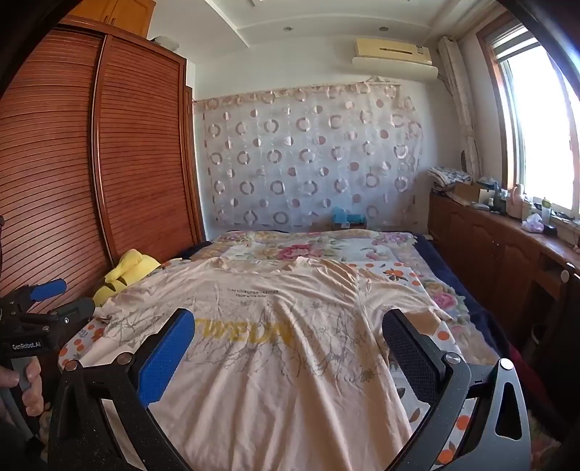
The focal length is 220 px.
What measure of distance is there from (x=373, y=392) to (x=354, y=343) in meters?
0.086

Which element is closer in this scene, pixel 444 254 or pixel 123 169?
pixel 123 169

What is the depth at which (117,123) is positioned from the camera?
0.685m

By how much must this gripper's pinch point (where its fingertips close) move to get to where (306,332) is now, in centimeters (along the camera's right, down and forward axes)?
(2.6, 8.8, 18.3)

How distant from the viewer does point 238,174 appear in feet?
7.054

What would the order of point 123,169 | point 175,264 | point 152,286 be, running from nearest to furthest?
point 152,286 < point 175,264 < point 123,169

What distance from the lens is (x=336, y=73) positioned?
1638mm

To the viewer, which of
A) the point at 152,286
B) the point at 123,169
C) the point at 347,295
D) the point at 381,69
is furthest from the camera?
the point at 381,69

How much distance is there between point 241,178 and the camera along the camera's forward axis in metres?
2.163

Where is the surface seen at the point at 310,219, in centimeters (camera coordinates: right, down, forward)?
(22.1, -28.3, 220.5)

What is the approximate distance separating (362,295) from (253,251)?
99.5cm

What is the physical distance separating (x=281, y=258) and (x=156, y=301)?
33.51 inches

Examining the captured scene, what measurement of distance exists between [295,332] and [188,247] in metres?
1.235

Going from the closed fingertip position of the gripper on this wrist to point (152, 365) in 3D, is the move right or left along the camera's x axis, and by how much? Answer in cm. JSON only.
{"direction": "left", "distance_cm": 5.1}

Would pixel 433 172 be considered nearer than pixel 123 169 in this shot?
No

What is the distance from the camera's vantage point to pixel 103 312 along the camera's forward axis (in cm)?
33.2

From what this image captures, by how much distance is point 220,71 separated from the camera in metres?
1.773

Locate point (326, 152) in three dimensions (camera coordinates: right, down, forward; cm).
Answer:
(35.6, -89.8, 195.4)

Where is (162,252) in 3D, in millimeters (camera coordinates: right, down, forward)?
(-700, 24, 1114)

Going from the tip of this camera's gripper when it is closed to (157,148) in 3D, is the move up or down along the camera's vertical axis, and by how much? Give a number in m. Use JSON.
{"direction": "up", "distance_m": 0.591}

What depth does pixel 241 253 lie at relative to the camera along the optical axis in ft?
4.249

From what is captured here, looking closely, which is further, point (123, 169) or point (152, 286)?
point (123, 169)

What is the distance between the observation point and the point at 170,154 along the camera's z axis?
1117mm

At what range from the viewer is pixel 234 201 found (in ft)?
7.421

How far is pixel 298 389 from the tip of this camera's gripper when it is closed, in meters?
0.156

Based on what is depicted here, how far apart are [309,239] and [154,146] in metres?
1.115

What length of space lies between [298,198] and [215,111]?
1286 millimetres
